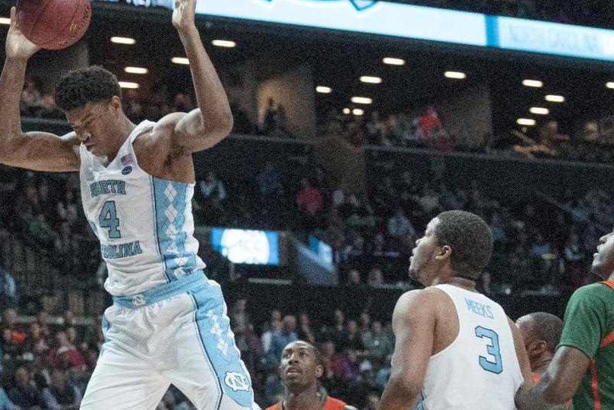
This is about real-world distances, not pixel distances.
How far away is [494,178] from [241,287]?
11.3 meters

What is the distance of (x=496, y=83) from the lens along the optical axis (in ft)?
103

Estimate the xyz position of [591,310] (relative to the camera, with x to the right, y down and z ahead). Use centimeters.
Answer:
(119, 44, 482)

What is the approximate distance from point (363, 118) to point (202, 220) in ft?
38.0

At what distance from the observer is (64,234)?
18398 millimetres

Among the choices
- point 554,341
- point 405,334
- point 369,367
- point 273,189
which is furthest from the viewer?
point 273,189

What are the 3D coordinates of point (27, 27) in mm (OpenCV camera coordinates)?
(-1365, -868, 5685)

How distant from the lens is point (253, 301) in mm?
18510

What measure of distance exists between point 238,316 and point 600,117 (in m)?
20.4

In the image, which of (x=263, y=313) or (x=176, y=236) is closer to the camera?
(x=176, y=236)

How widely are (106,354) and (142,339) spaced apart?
0.71 feet

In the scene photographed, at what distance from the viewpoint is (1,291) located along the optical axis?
16356 millimetres

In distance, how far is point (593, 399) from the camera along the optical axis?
16.1 feet

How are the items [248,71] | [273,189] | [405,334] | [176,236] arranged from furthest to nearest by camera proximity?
1. [248,71]
2. [273,189]
3. [176,236]
4. [405,334]

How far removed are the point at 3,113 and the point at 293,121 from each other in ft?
74.6

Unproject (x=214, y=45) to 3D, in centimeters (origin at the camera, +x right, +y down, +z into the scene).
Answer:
(-212, -367, 2663)

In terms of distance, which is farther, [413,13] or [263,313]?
[413,13]

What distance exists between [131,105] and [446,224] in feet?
60.3

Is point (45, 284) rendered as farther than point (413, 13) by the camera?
No

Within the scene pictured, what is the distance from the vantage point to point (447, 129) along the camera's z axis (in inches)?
1260

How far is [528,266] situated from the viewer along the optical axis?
2269 cm

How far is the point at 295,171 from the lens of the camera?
25.2 m

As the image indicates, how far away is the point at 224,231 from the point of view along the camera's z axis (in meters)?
20.6
